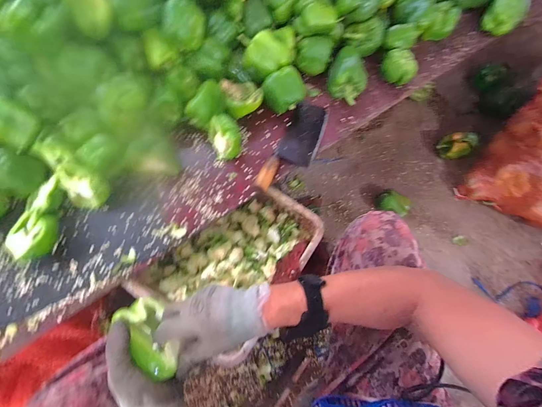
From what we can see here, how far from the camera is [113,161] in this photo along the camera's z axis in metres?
0.56

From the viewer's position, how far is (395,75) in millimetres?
646

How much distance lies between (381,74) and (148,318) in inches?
29.32

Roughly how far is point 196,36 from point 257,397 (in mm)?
931

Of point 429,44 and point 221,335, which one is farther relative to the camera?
point 429,44

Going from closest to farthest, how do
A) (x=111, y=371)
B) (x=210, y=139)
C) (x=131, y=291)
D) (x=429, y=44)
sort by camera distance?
(x=111, y=371)
(x=131, y=291)
(x=210, y=139)
(x=429, y=44)

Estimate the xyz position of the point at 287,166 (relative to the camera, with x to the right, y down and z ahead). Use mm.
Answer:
(39, -86, 594)

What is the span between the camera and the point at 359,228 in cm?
41.9

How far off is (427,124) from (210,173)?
0.93 metres

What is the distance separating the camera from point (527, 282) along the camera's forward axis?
755 millimetres

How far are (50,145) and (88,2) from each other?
11.60 inches

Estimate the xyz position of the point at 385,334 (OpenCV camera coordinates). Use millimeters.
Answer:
(168, 190, 371)

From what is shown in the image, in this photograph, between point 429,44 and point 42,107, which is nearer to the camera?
point 42,107

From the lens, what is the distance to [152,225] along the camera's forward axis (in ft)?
1.83

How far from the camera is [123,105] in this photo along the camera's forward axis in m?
0.54

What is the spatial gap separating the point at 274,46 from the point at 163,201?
0.43 metres

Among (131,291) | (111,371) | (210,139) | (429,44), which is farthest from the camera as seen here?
(429,44)

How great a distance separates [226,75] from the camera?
65.0 centimetres

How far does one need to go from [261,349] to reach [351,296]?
20.46 inches

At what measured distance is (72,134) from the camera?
1.822ft

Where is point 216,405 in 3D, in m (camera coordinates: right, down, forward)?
(-0.149, 0.549, 0.694)

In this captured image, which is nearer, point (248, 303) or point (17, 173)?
point (248, 303)

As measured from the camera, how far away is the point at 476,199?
84.3cm
